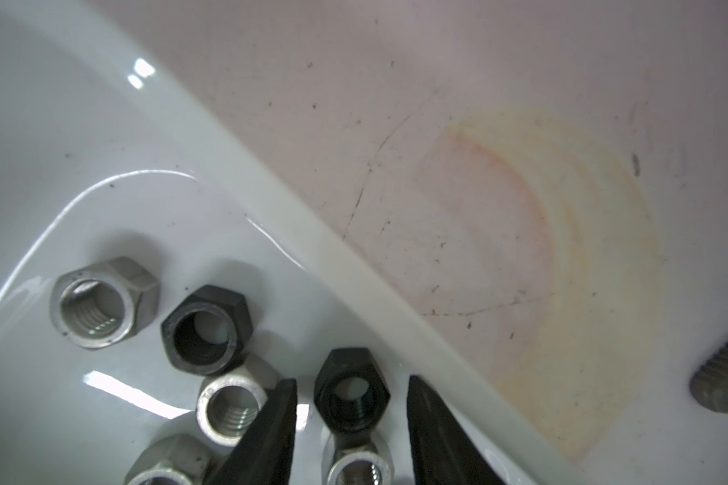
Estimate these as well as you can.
**Question:** How far forward of the tool tip is the silver nut at pixel (104, 302), along the tool axis in millimetres? Return JSON.
**Answer:** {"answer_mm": 8}

**Question:** Operator question: is the silver nut at pixel (104, 302) to the gripper's left in this view? Return JSON.
**Answer:** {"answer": true}

**Question:** Is 100 mm more than the distance from the fingertips to the black nut at pixel (201, 356)? Return JSON.
**Answer:** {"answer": true}

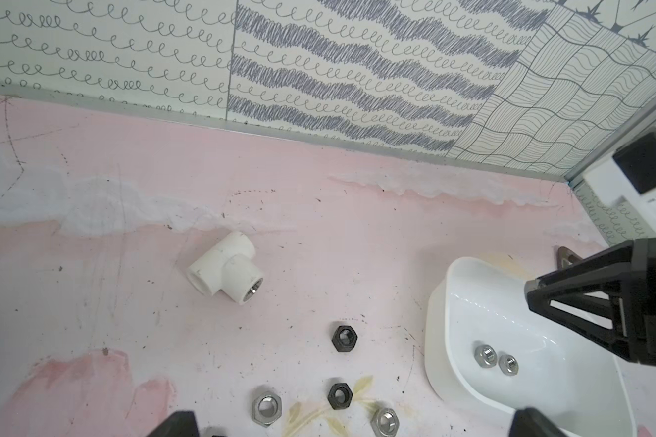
**Question:** How far forward of the tool tip is the silver nut at pixel (266, 407), along the tool axis in millimetres? Return JSON.
**Answer:** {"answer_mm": 137}

**Question:** Operator question: is the silver nut at pixel (266, 407) to the gripper's left in this view? Return JSON.
**Answer:** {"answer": true}

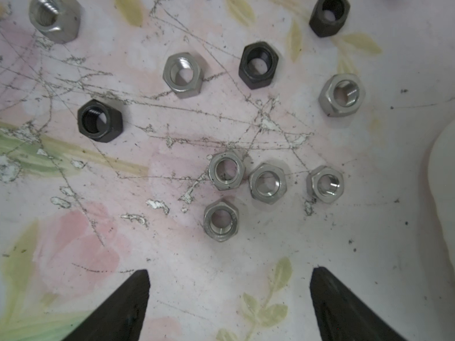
**Question:** How far forward of the tool tip is the silver hex nut at pixel (268, 197), along the tool axis in millimetres? Return JSON.
**Answer:** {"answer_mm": 48}

**Question:** Operator question: is the silver hexagonal metal nut at pixel (327, 193) to the gripper's left in this view? Return JSON.
**Answer:** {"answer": false}

